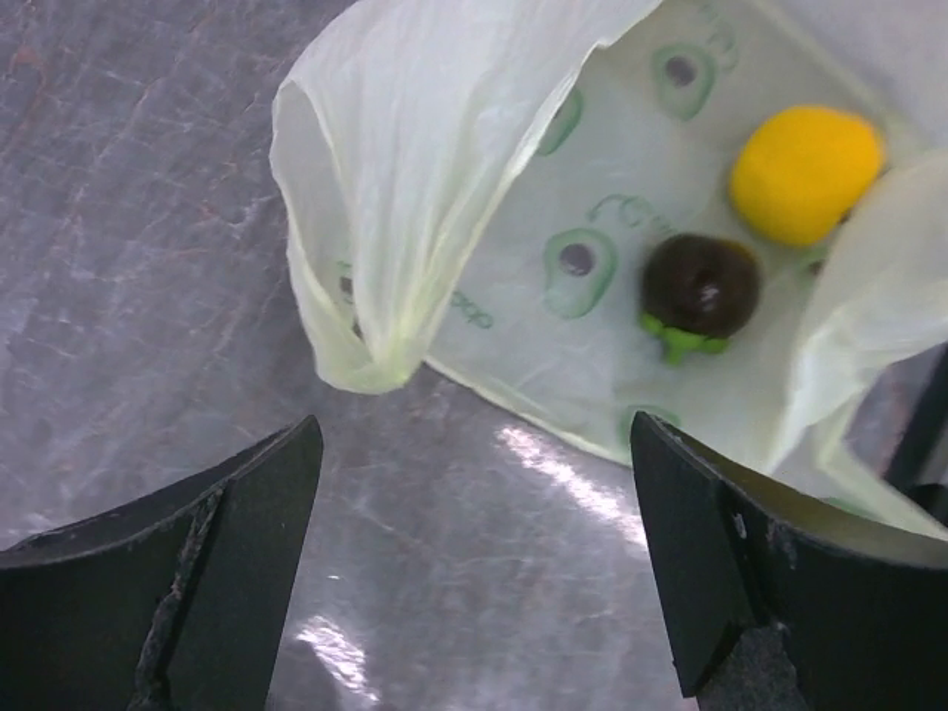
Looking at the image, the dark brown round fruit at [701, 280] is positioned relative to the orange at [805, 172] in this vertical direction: down.
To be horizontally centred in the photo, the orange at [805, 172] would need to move left.
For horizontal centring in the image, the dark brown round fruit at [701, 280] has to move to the left.
